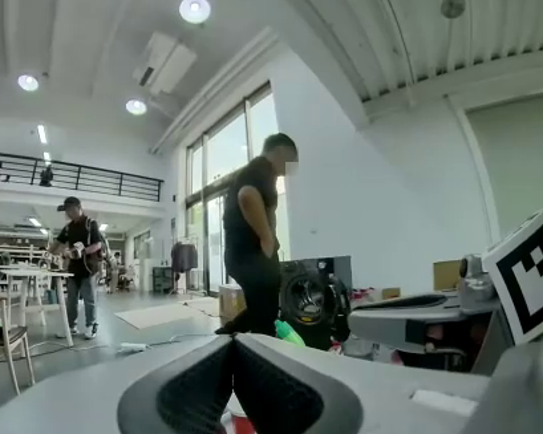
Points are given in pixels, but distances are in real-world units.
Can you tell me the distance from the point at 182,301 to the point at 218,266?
1.106m

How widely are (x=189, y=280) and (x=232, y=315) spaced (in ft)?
9.178

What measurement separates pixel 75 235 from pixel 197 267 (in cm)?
319.8

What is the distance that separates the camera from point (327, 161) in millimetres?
2626

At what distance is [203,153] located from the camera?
4.904 metres

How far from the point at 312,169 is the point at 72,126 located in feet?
20.637

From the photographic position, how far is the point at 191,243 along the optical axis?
4.650 metres

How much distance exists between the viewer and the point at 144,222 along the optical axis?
18.767 ft

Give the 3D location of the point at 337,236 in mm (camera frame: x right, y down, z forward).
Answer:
(818, 237, 2454)

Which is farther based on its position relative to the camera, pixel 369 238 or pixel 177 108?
pixel 177 108

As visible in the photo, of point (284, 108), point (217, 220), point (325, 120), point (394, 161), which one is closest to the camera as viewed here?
point (394, 161)

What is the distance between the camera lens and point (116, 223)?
17.260ft

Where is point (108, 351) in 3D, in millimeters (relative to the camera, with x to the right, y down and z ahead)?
(-1478, 1255, 1239)

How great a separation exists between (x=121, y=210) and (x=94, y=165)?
1.516 metres

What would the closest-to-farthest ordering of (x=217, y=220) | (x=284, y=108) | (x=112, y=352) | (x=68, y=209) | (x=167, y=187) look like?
(x=112, y=352)
(x=68, y=209)
(x=284, y=108)
(x=217, y=220)
(x=167, y=187)

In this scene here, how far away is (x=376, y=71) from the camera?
179.9 centimetres

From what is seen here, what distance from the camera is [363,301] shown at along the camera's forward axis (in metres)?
1.625

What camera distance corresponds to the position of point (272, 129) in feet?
11.934

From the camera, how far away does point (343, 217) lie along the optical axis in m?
2.439

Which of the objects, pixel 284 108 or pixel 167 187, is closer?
pixel 284 108

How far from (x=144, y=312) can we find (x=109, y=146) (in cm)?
485.9

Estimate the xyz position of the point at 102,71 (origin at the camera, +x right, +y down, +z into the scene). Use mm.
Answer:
(-3789, -3644, 3181)

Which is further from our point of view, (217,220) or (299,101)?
(217,220)
